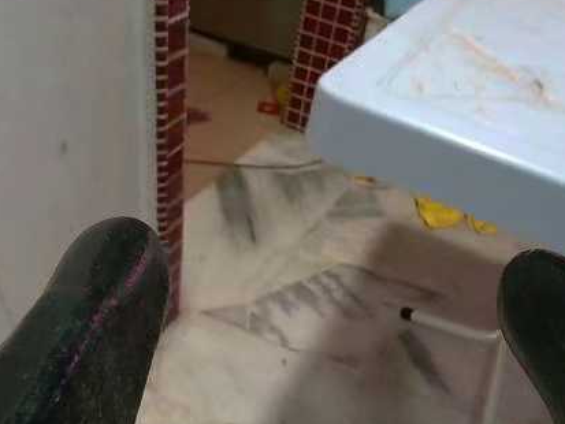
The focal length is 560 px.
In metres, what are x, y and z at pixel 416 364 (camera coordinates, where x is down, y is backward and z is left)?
(0.292, -1.030, -0.255)

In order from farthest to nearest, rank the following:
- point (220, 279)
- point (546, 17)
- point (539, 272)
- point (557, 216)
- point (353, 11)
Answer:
point (353, 11) → point (220, 279) → point (546, 17) → point (557, 216) → point (539, 272)

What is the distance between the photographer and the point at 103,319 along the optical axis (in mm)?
71

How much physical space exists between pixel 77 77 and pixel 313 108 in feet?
1.330

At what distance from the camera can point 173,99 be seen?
787 millimetres

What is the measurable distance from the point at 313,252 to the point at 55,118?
2.394 feet

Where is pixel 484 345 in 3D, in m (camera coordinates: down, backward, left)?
(0.271, -1.090, -0.410)

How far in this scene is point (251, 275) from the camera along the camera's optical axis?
116.0 centimetres

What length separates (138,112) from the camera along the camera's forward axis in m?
0.763

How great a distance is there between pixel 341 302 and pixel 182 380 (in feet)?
1.203

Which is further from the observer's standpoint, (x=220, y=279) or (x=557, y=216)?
(x=220, y=279)

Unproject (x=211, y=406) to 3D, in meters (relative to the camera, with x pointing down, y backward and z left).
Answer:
(0.327, -0.912, 0.119)

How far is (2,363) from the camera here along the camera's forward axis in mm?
62

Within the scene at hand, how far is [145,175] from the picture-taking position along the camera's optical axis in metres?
0.828

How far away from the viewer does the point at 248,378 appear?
37.93 inches

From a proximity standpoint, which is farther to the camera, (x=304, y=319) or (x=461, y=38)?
(x=304, y=319)

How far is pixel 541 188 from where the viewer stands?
279 millimetres

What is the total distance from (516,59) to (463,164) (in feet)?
0.540

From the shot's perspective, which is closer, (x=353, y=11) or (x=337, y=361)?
(x=337, y=361)

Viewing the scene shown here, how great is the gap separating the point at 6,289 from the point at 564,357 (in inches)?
26.40

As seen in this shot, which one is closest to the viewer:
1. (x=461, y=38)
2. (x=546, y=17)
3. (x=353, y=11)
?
(x=461, y=38)

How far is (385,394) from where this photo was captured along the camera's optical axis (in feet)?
3.177

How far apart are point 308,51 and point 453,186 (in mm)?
1314
